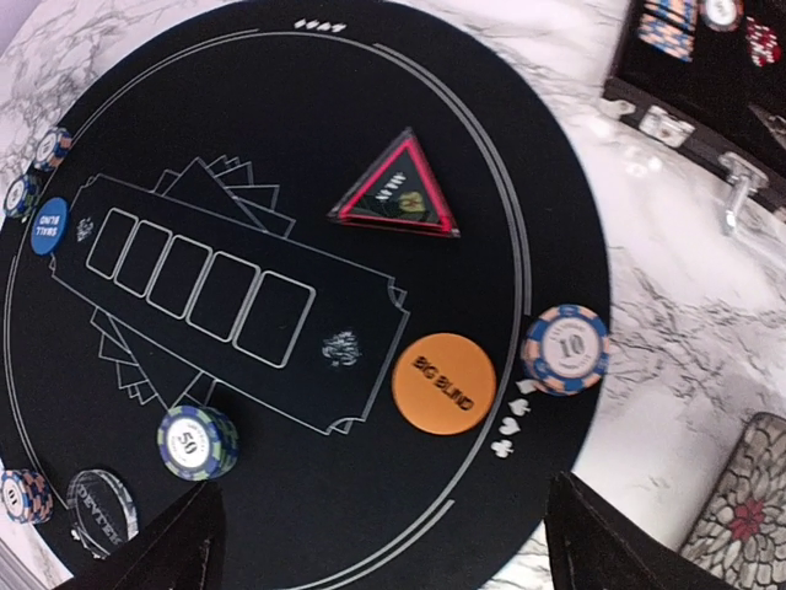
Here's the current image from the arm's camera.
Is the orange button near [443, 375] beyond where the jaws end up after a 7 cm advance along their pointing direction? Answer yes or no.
yes
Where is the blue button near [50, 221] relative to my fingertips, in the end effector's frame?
26.6 cm to the left, then 2.2 cm up, then 20.2 cm forward
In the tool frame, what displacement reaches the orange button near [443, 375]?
2.9 cm to the right, then 3.6 cm down, then 10.0 cm forward
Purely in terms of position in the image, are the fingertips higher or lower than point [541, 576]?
higher
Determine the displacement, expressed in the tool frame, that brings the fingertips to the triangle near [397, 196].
0.7 cm to the right, then 3.7 cm up, then 16.0 cm forward
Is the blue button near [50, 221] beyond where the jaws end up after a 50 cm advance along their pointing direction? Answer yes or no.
no
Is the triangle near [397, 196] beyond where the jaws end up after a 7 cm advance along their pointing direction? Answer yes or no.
yes
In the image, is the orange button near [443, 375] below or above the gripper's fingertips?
above
